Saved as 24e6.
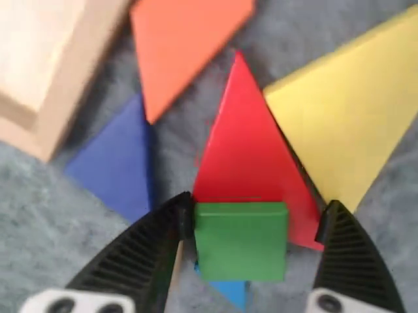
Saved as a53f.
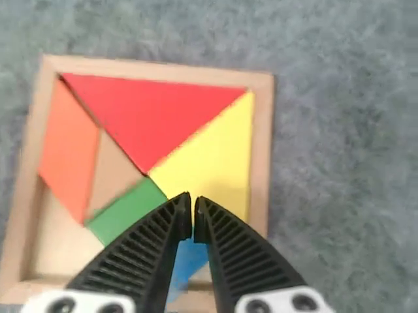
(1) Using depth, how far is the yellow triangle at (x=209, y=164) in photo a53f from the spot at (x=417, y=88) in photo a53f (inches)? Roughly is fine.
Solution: 5
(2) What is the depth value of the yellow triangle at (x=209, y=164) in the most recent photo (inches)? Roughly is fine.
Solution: 6
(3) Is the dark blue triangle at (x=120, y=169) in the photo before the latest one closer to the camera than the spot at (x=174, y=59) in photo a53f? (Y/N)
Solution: Y
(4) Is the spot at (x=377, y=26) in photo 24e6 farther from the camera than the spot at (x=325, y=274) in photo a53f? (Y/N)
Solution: N
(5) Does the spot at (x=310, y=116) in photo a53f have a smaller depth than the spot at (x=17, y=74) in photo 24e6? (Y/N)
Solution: N
